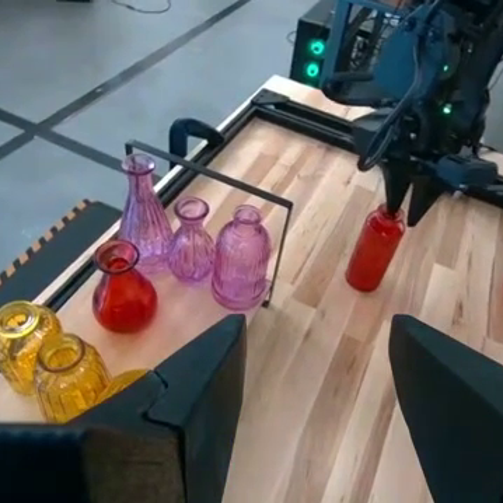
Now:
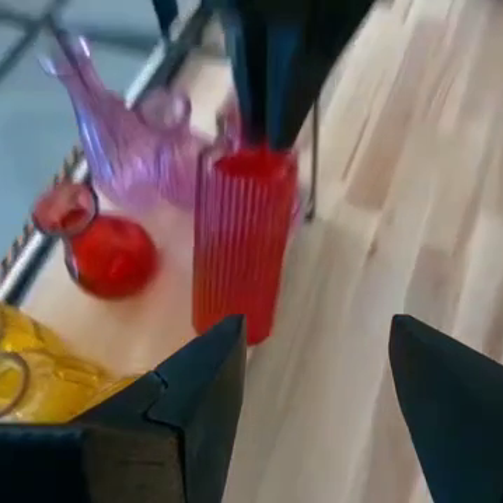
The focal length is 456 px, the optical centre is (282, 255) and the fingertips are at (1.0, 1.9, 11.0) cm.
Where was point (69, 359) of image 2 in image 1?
[98, 356]
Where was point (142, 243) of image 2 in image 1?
[150, 295]
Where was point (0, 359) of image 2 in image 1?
[62, 339]
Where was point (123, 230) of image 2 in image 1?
[142, 282]
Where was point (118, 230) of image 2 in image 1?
[139, 281]
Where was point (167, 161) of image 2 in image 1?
[181, 243]
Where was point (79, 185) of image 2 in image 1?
[127, 243]
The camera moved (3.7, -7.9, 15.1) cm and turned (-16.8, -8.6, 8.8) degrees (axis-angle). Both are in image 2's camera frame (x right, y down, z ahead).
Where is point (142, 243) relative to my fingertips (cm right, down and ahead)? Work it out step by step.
In image 1: (150, 295)
Lens distortion: small
With the camera's turn undone = (150, 295) rotated by (16.8, 8.6, -8.8) degrees = (218, 175)
Disparity in x = 218 - 142 = 76 px
Pixels from centre = 218 - 282 = -64 px
Depth = (focal length · move right - pixels from centre · move ahead) / disparity = (456 · 3.7 - (-64) · 15.1) / 76 = (1687.2 - (-966.4)) / 76 = 2653.6 / 76 = 34.9 cm
Right of the camera ≈ -10.9 cm
Down from the camera ≈ -1.0 cm
Offset = (right, down, depth) - fingertips = (-10.9, -1.0, 34.9) - (1.0, 1.9, 11.0) = (-11.9, -2.9, 23.9) cm
Would closing now pinch that exact spot? no
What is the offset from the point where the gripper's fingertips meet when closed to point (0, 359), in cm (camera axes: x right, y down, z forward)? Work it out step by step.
In image 1: (62, 339)
Lens distortion: small
With the camera's turn undone = (62, 339) rotated by (16.8, 8.6, -8.8) degrees = (149, 229)
Disparity in x = 149 - 0 = 149 px
Pixels from centre = 149 - 282 = -133 px
Depth = (focal length · move right - pixels from centre · move ahead) / disparity = (456 · 3.7 - (-133) · 15.1) / 149 = (1687.2 - (-2008.3)) / 149 = 3695.5 / 149 = 24.8 cm
Right of the camera ≈ -15.6 cm
Down from the camera ≈ 5.7 cm
Offset = (right, down, depth) - fingertips = (-15.6, 5.7, 24.8) - (1.0, 1.9, 11.0) = (-16.6, 3.8, 13.8) cm
Would closing now pinch that exact spot? no
